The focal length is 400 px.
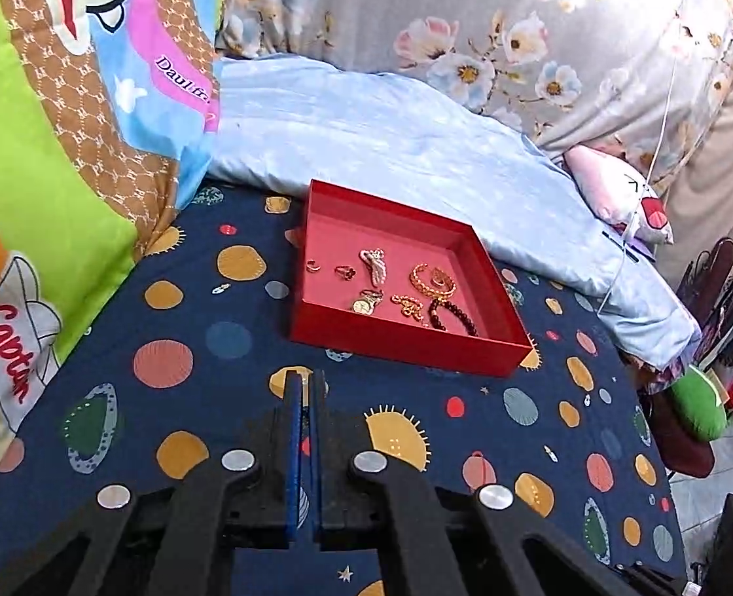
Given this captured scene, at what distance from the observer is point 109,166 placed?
32.9cm

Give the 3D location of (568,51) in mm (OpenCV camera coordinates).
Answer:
(696, -773, 1014)

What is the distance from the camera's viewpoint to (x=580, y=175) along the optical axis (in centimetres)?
118.0

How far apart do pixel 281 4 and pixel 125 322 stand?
111.9cm

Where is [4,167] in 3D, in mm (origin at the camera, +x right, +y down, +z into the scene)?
(-234, -84, 173)

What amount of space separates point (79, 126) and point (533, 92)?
131.6 centimetres

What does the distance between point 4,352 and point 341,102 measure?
0.91 metres

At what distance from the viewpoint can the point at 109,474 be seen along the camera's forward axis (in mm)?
202

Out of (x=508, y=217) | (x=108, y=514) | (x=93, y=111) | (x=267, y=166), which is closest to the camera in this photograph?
(x=108, y=514)

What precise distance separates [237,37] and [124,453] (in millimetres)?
1235

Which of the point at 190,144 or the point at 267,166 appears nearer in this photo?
the point at 190,144

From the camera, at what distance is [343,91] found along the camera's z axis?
993mm

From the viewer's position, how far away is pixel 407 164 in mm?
706

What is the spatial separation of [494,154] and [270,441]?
1.15 metres

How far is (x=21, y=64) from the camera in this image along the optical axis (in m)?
0.20

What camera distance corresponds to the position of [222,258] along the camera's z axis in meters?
0.40

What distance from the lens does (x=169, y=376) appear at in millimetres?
276

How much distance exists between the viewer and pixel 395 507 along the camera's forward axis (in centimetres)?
6.8

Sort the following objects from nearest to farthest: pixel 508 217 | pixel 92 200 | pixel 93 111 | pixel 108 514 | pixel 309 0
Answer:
1. pixel 108 514
2. pixel 92 200
3. pixel 93 111
4. pixel 508 217
5. pixel 309 0

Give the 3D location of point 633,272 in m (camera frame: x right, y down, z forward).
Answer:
(0.672, -0.053, 0.845)

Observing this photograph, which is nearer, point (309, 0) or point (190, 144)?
point (190, 144)

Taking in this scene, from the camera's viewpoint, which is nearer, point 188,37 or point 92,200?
point 92,200

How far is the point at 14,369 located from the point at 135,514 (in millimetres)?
228
